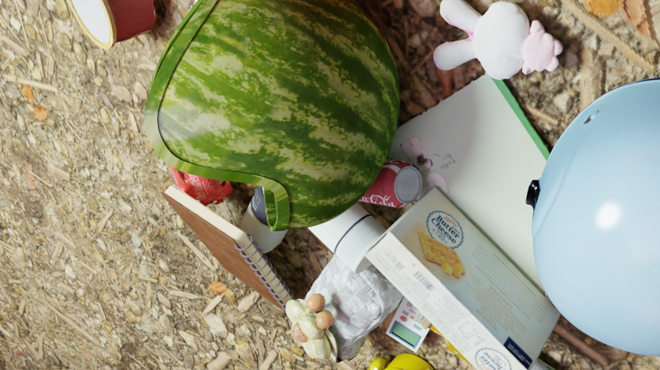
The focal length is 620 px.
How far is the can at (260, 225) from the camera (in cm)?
86.7
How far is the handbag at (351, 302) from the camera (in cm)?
82.7
